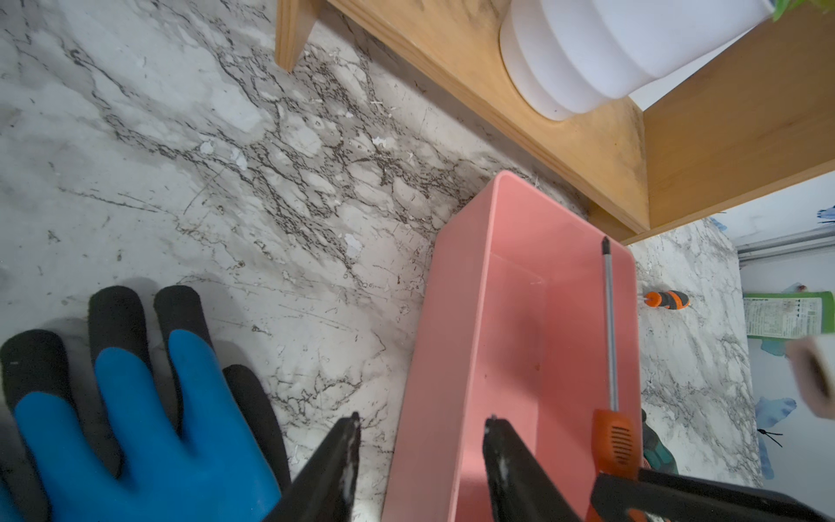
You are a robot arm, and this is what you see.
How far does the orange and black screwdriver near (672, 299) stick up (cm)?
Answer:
2.4 cm
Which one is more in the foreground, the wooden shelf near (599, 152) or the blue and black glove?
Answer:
the blue and black glove
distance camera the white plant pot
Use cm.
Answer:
18.6 cm
